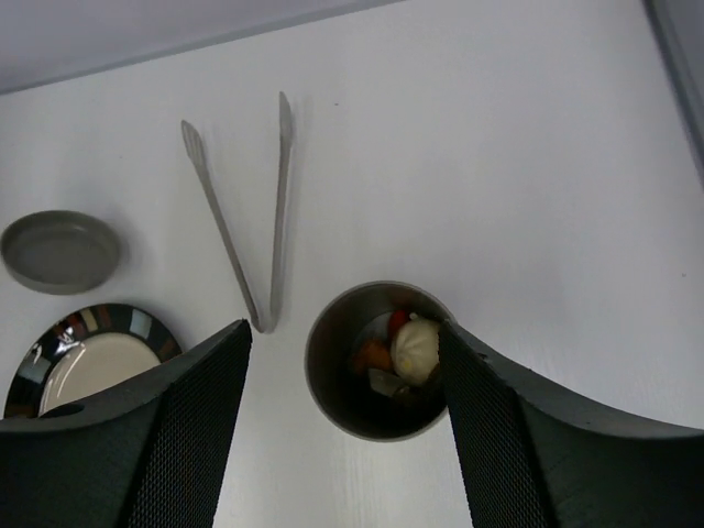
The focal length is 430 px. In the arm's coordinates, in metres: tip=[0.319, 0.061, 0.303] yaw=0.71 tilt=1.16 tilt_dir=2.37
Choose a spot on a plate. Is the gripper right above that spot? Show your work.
Plate: at (103, 345)
Going straight down, the gripper lands at: (395, 364)
Gap right in the picture ≈ -0.332 m
Gap up in the picture ≈ 0.027 m
Picture right, in the arm's axes = (cos(yaw), sin(yaw)) = (cos(0.71), sin(0.71)) = (0.758, 0.652)
Picture up, in the arm's axes = (-sin(yaw), cos(yaw)) = (-0.652, 0.758)
Move = gap right × picture right + gap up × picture up = -0.332 × (0.758, 0.652) + 0.027 × (-0.652, 0.758) = (-0.269, -0.196) m
New position = tip + move = (0.319, 0.061) + (-0.269, -0.196) = (0.050, -0.135) m
Distance to move = √((-0.269)² + (-0.196)²) = 0.333 m
Lined up (within 0.02 m)? 0.333 ≥ 0.02, so no
